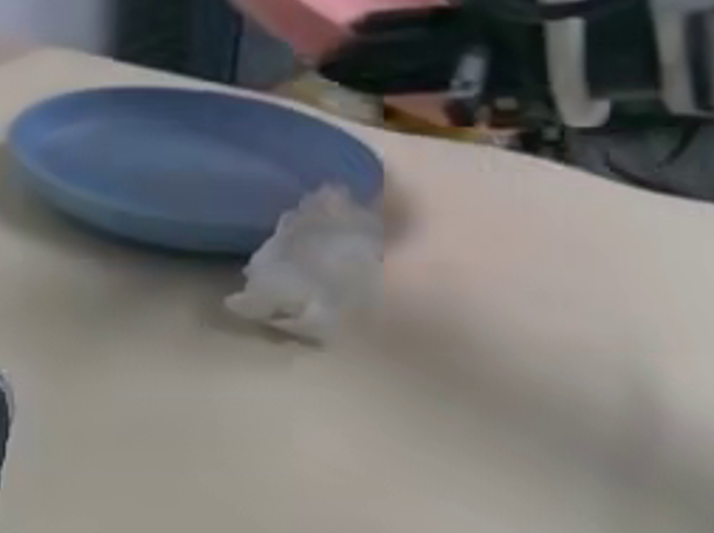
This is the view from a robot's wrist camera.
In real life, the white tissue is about 65 millimeters long.
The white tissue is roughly 46 millimeters across.
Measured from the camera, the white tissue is 448 millimeters away.
